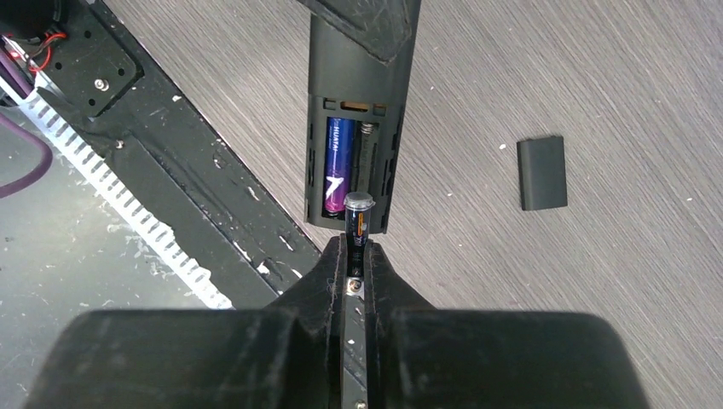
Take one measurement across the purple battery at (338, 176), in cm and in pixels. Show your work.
Real size ~ 4.2 cm
Endpoints: (336, 213), (342, 118)
Apparent size = sqrt((342 - 336)**2 + (213 - 118)**2) = 95 px
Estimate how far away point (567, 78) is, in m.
0.31
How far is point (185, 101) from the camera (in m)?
0.33
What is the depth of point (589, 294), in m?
0.35
